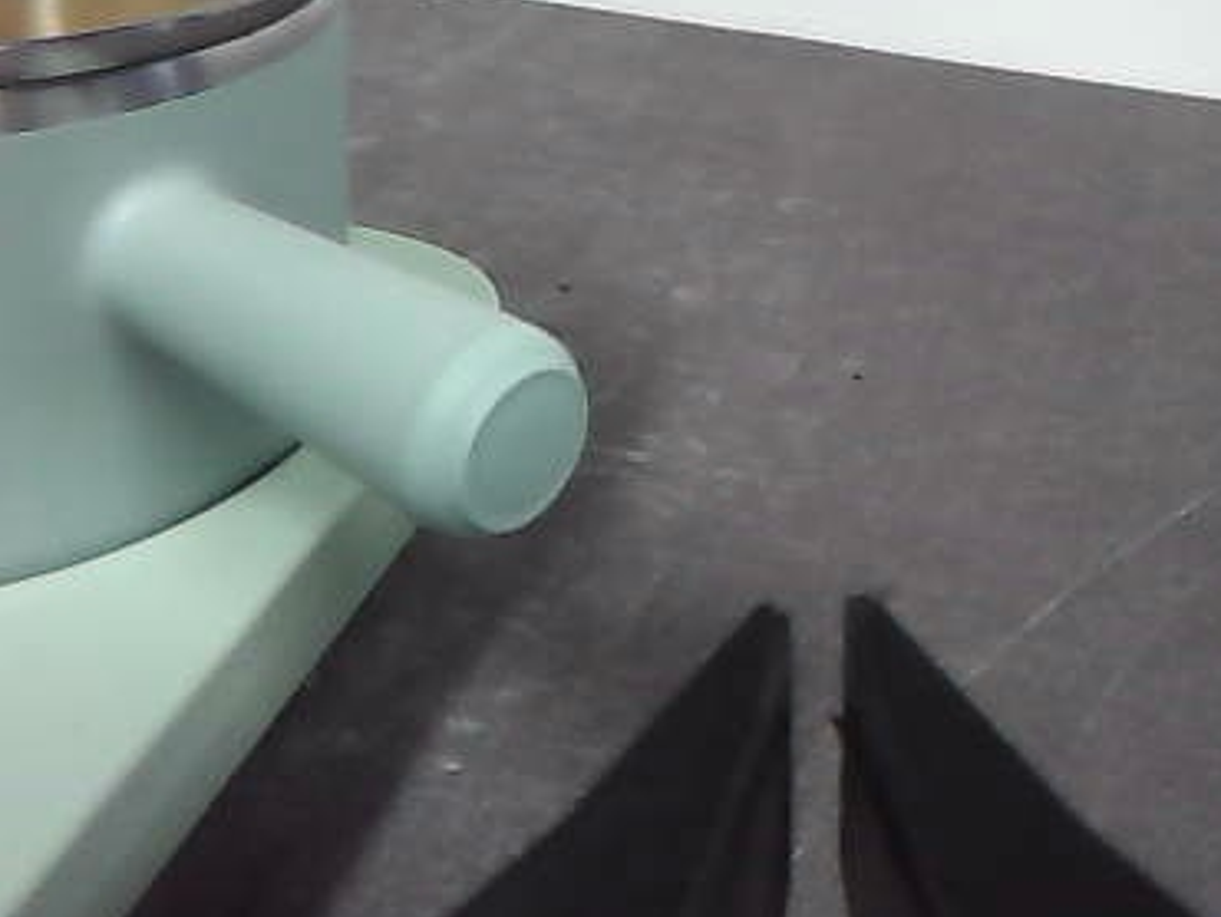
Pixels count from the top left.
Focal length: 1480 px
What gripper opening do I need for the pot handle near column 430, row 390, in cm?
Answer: 2.8 cm
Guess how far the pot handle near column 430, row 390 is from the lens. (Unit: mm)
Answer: 200 mm
